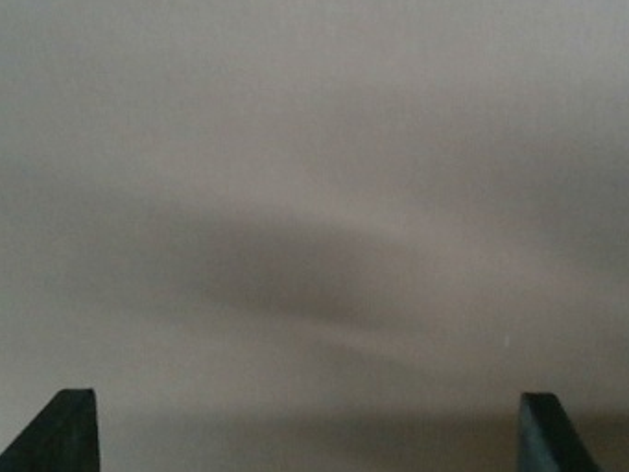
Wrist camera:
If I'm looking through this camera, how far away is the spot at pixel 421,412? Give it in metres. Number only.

0.226

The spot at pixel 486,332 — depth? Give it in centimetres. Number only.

21.4

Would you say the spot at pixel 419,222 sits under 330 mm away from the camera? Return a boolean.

True

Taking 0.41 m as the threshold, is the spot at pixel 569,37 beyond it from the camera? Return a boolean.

False

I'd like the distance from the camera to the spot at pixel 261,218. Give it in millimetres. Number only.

206

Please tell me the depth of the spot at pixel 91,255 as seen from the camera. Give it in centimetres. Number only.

21.4

